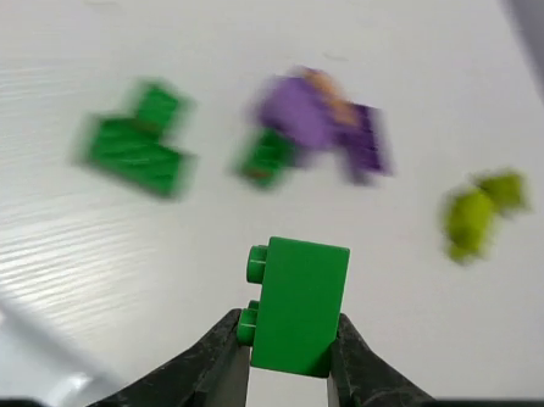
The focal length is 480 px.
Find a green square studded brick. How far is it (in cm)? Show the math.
Pixel: (123, 151)
Edges: (95, 134), (181, 177)
Span in pixels = √((181 - 95)² + (177 - 134)²) = 96 px
Physical span ≈ 5.8 cm
Distance from the camera = focal length · physical span / span in pixels = 480 · 5.8 / 96 = 29.0 cm
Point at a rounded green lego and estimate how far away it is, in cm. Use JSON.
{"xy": [256, 263], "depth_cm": 11.7}
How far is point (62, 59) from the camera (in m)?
0.302
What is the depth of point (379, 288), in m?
0.411
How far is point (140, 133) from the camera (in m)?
0.309
